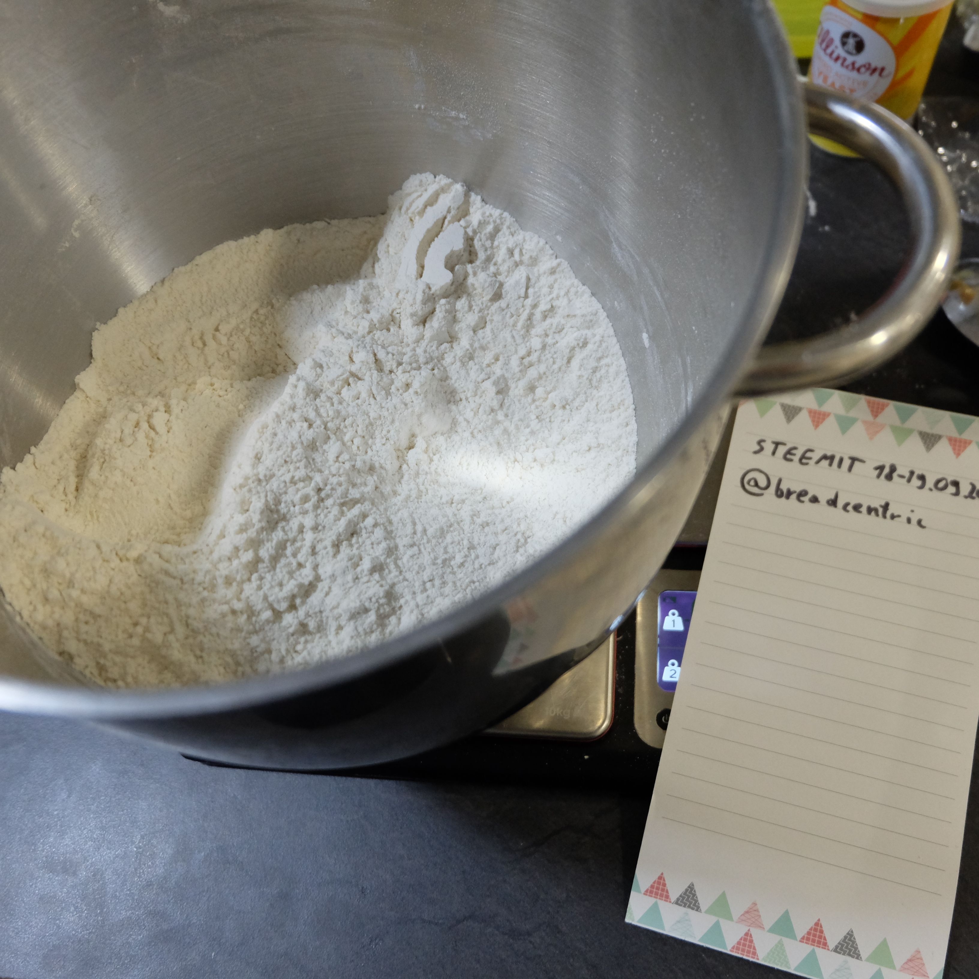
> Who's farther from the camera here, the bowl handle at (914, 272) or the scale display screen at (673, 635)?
scale display screen
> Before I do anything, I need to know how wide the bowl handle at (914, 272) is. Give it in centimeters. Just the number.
8.2
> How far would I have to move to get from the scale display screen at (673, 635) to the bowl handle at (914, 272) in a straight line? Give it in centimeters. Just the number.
18.4
